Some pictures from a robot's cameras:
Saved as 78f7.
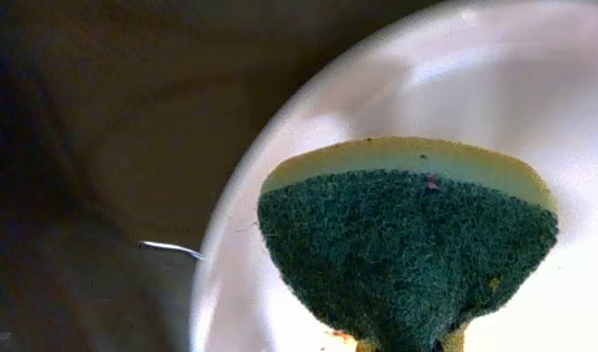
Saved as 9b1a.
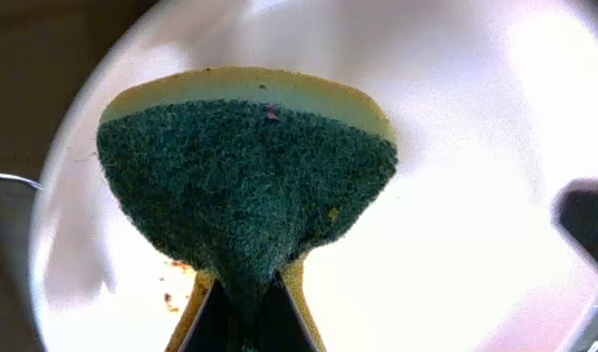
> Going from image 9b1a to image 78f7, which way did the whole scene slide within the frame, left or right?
Right.
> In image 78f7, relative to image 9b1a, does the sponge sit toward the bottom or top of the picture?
Bottom.
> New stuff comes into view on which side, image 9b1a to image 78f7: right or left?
Left.
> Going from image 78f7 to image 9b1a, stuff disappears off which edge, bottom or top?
Top.
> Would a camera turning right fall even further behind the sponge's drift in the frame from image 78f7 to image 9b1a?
Yes.
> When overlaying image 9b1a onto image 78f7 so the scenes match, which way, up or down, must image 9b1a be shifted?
Down.
